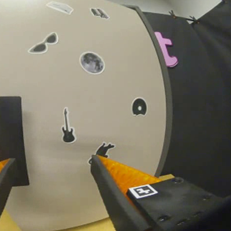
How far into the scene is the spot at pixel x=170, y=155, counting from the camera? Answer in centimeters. Roughly 94.0 cm.
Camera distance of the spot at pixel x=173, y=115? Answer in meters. Roughly 0.925 m.
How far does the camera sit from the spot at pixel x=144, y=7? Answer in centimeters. Roughly 137.3 cm.
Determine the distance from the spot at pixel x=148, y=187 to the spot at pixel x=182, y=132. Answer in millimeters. Roughly 932 mm.
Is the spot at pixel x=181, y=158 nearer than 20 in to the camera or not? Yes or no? No.
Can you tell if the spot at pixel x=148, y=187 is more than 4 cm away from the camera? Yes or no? Yes.
